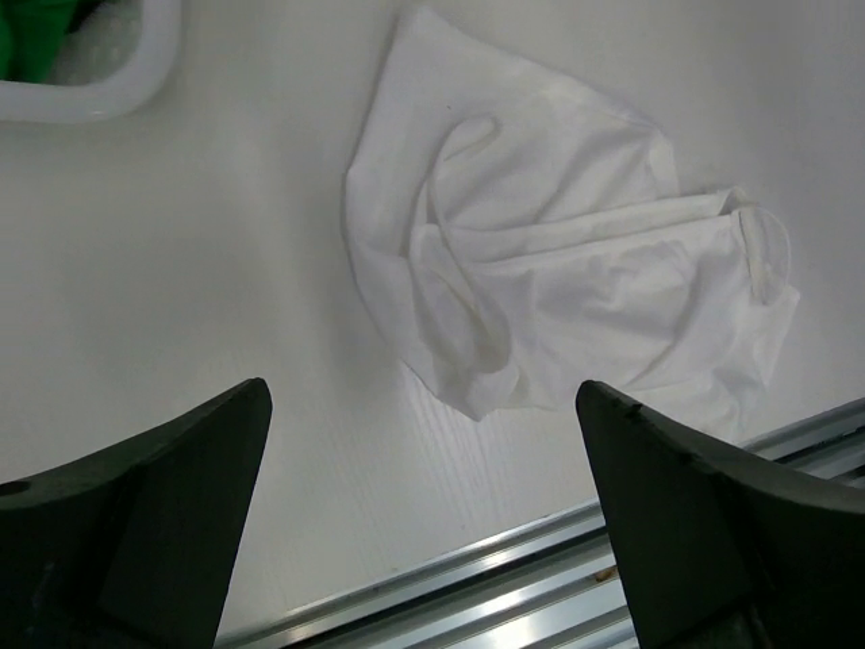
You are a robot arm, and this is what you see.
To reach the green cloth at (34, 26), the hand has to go left.
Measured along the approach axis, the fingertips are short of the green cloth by seventeen centimetres.
